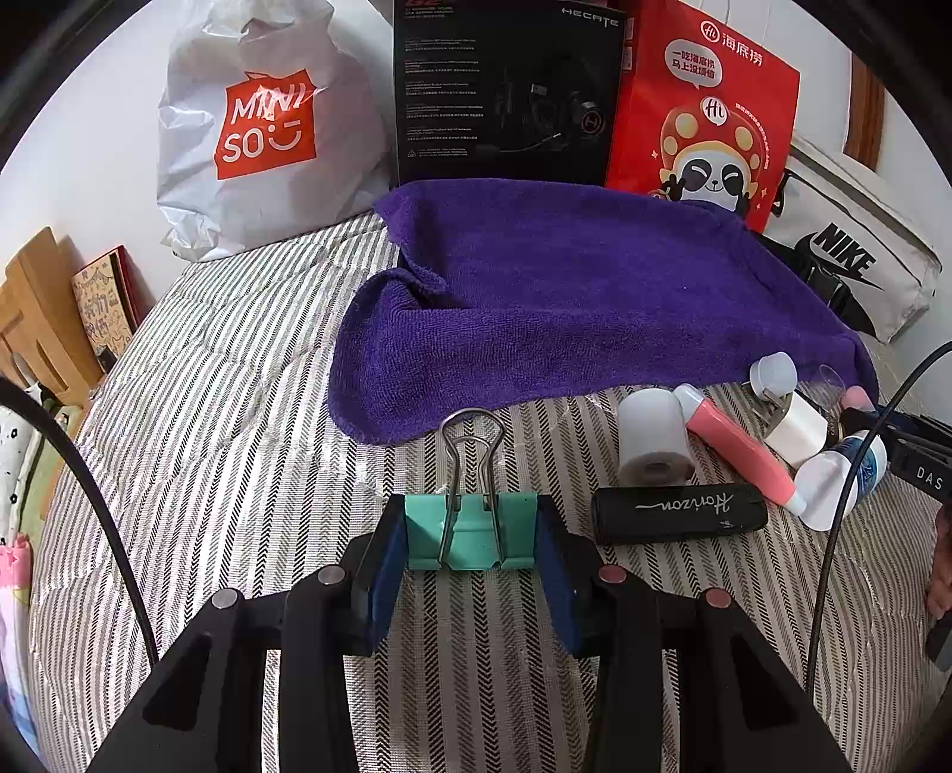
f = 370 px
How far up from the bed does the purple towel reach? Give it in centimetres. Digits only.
3.9

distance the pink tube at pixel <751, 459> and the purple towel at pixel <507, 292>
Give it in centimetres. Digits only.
15.8

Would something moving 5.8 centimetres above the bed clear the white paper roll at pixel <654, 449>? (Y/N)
Y.

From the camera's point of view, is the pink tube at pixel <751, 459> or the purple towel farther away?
purple towel

